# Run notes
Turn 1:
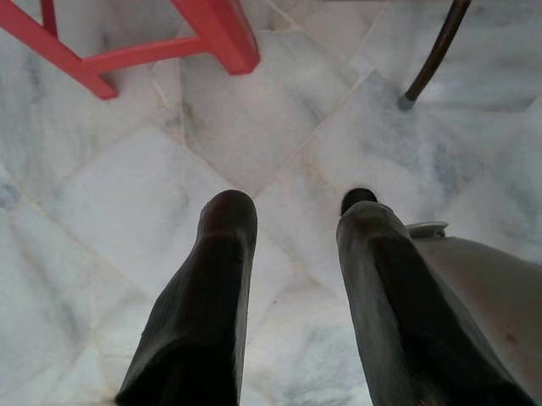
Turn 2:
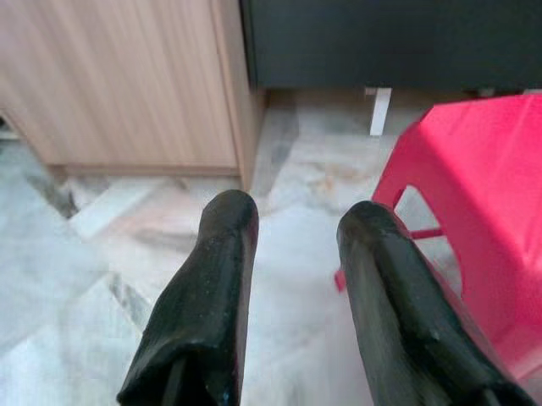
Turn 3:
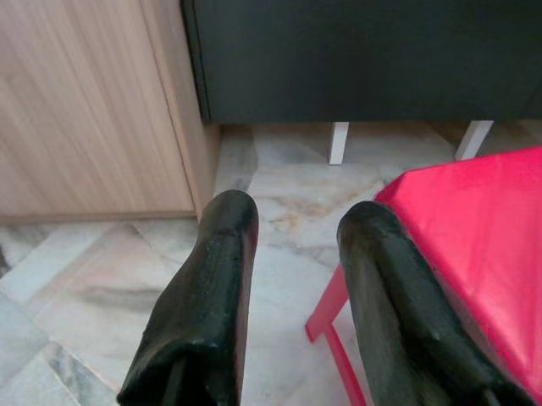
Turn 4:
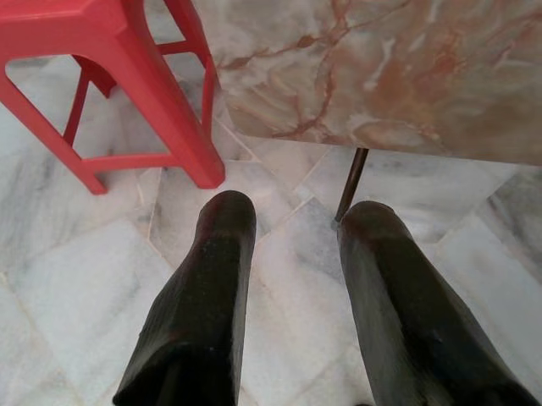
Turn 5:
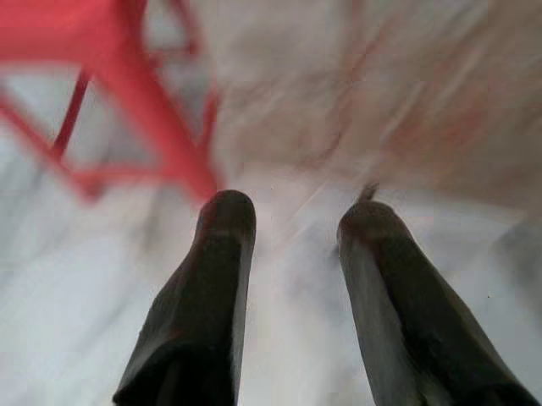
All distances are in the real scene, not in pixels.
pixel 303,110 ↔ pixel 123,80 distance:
25.3 centimetres
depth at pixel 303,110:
41.2 centimetres
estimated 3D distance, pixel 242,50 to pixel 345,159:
20.4 centimetres
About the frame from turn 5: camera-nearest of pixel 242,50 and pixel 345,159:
pixel 242,50
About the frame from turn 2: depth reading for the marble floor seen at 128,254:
84.9 centimetres
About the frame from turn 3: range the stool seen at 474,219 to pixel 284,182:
72.4 centimetres
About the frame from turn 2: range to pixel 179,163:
91.5 centimetres
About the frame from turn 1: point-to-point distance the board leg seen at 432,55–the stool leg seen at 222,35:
32.1 centimetres
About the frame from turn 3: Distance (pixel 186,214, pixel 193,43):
39.4 centimetres
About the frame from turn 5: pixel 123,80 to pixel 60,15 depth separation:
7.3 centimetres
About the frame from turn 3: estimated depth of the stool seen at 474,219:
33.7 centimetres
